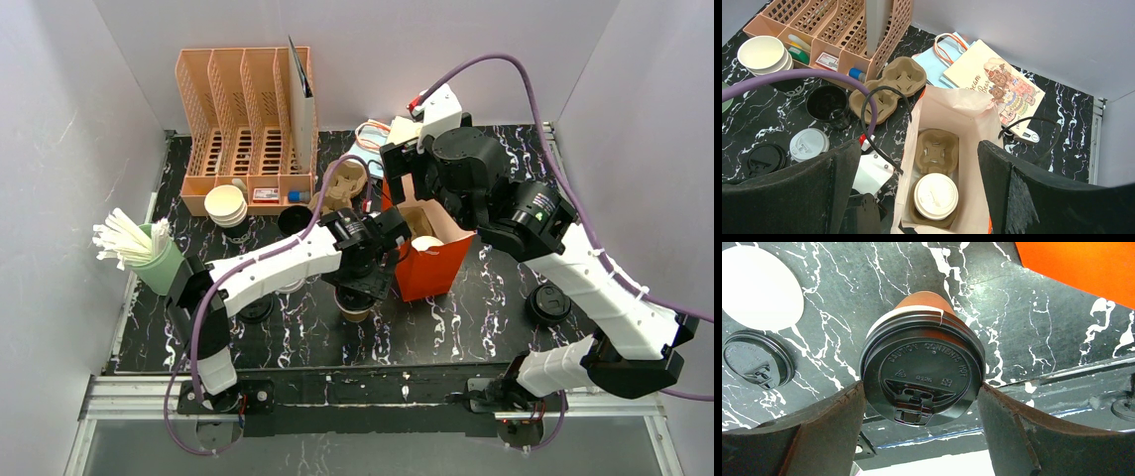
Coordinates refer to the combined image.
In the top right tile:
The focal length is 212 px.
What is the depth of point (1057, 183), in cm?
7.1
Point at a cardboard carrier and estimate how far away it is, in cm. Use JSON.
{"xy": [936, 148], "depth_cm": 54.8}
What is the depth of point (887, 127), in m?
0.569
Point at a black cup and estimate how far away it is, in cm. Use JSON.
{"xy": [827, 103], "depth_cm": 51.4}
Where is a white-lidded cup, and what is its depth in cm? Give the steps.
Location: (935, 196)
Edge pixels: (935, 173), (935, 220)
Apparent size = 220 - 173 = 47 px
Real size: about 8.9 cm
Distance = focal length * real size / apparent size = 212 * 8.9 / 47 = 40.1 cm
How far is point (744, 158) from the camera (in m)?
0.480
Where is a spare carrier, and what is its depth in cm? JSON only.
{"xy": [905, 74], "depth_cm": 61.1}
